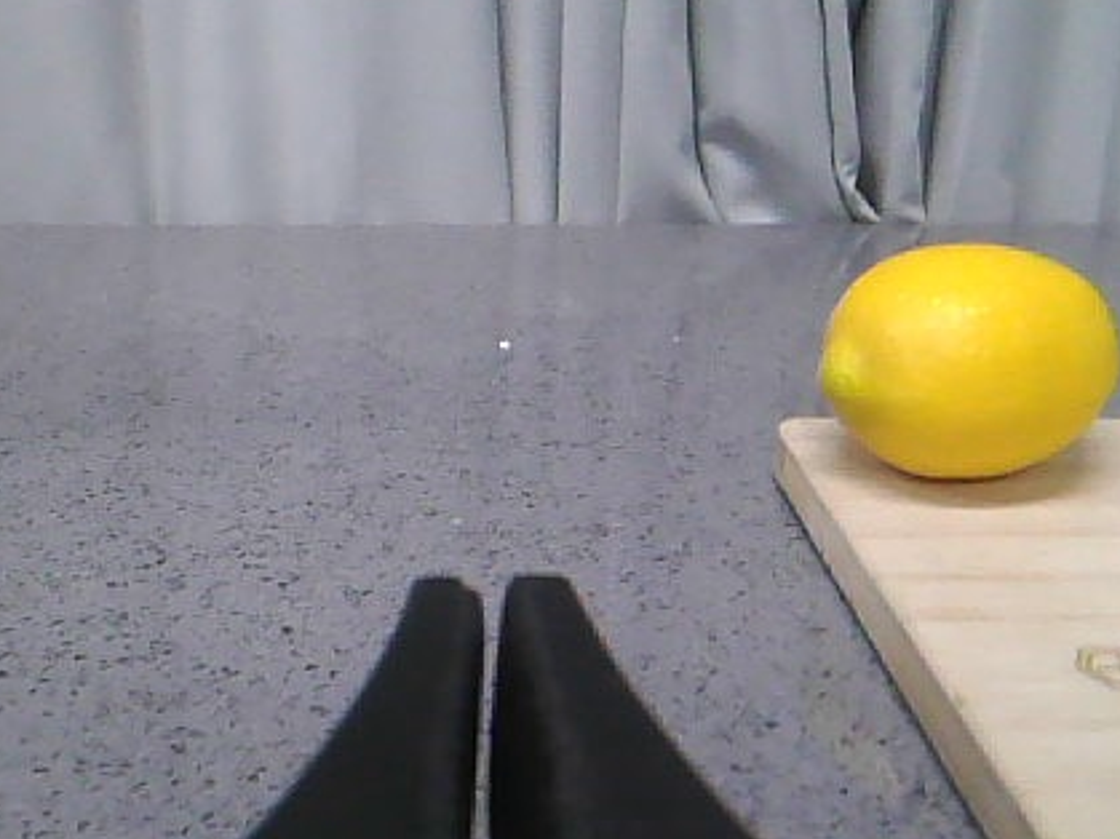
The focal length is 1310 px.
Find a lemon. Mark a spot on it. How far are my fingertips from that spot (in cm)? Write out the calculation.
Where the fingertips would meet: at (488, 670), depth ≈ 11.6 cm
Lemon: at (968, 362), depth ≈ 34.4 cm
Forward = object depth - fingertip depth = 34.4 - 11.6 = 22.8 cm
Right of the fingertips ≈ 12.4 cm
Down from the fingertips ≈ -1.6 cm
Straight-line distance = √(forward² + right² + down²) = √(22.8² + 12.4² + (-1.6)²) = 26.0 cm
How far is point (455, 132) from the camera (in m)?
0.721
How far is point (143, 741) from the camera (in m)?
0.289
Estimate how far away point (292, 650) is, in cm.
32.4
